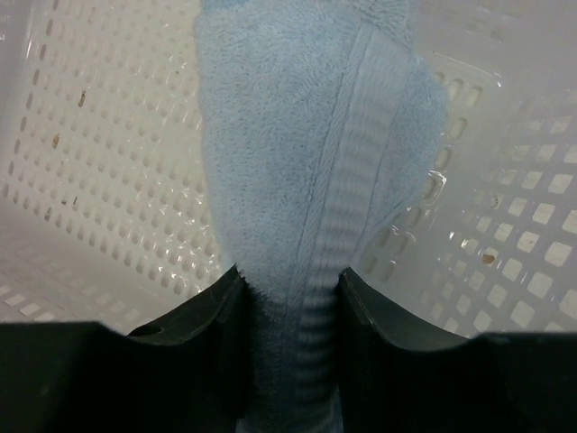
> How far to the side of the end effector does the blue towel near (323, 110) lie? (Unit: millimeters)
right 10 mm
> How far off is the blue towel from whoever took this picture? (Unit: millimeters)
112 mm
